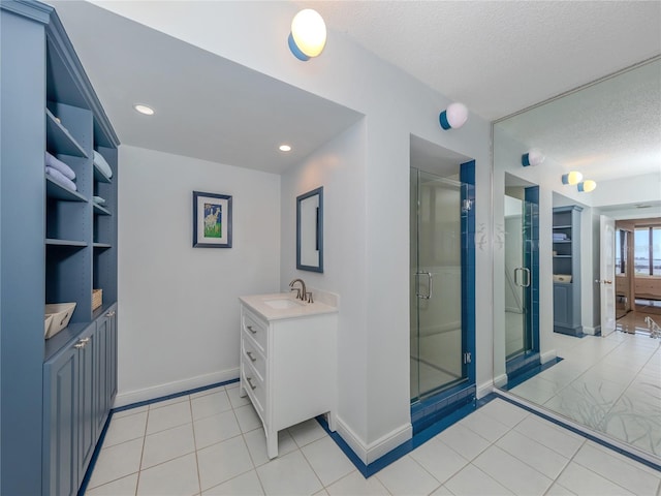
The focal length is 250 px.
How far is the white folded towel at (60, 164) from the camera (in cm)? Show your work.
Edge pixels: (45, 157), (76, 177)
Actual span ≈ 18.2 cm
Span in pixels = sqrt((76 - 45)^2 + (177 - 157)^2) = 37 px
Depth = focal length * actual span / span in pixels = 250 * 18.2 / 37 = 123.0 cm
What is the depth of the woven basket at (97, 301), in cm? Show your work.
Edge pixels: (96, 288), (96, 309)
Actual span ≈ 15.0 cm
Span in pixels = 309 - 288 = 21 px
Depth = focal length * actual span / span in pixels = 250 * 15.0 / 21 = 178.6 cm
